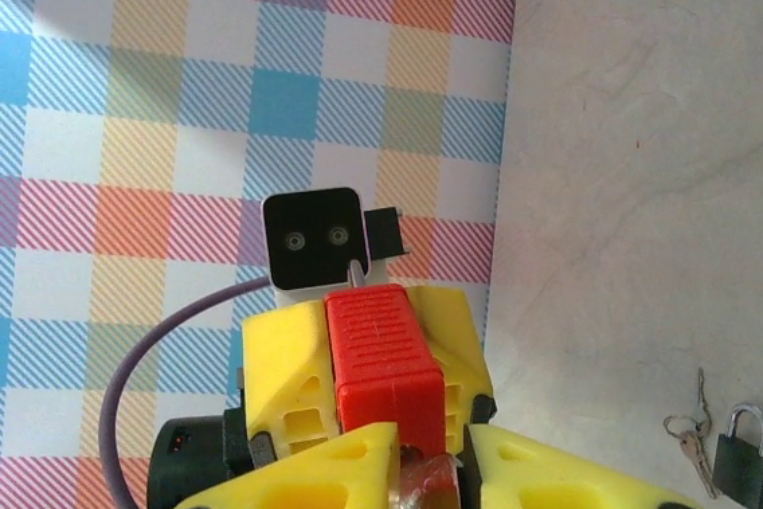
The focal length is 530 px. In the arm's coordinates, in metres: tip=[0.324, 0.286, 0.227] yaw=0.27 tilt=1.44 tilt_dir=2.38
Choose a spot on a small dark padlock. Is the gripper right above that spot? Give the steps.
Small dark padlock: at (743, 454)
Where the gripper would land: right of the image
Offset right in the image ≈ -0.148 m
Offset up in the image ≈ 0.035 m
Image right, in the arm's axes = (cos(yaw), sin(yaw)) = (cos(0.27), sin(0.27)) = (0.964, 0.267)
Image up, in the arm's axes = (-sin(yaw), cos(yaw)) = (-0.267, 0.964)
Move = offset right × image right + offset up × image up = -0.148 × (0.964, 0.267) + 0.035 × (-0.267, 0.964) = (-0.152, -0.006) m
New position = tip + move = (0.324, 0.286) + (-0.152, -0.006) = (0.172, 0.280) m
Length of the move = √((-0.152)² + (-0.006)²) = 0.152 m
Lined up (within 0.02 m)? 0.152 ≥ 0.02, so no
